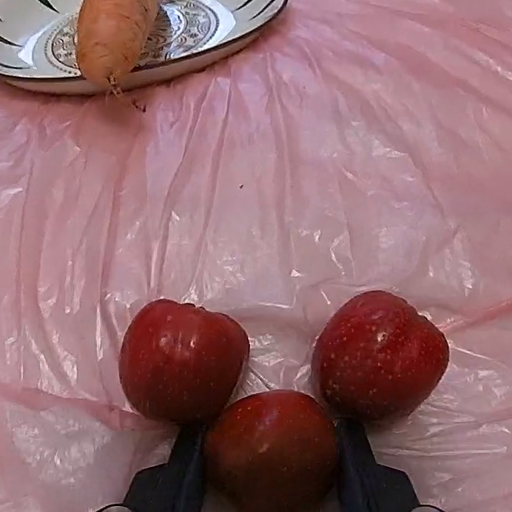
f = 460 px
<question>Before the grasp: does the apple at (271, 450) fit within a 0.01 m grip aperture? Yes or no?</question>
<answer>No.</answer>
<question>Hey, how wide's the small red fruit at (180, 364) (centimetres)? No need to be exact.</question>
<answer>3 cm.</answer>
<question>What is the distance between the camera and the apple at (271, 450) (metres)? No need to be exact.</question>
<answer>0.10 m.</answer>
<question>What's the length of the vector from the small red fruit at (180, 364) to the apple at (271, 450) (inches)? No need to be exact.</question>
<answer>1 in.</answer>
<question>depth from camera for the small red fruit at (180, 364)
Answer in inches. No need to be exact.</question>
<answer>4 in.</answer>
